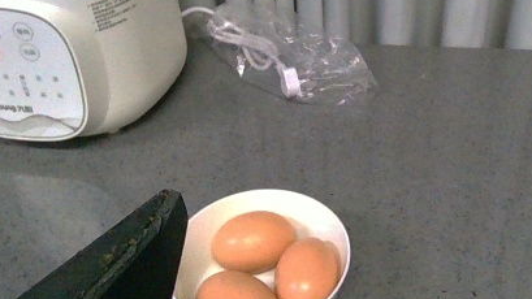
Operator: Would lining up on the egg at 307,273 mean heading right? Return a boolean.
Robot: false
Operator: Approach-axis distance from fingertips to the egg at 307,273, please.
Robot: Around 151 mm to go.
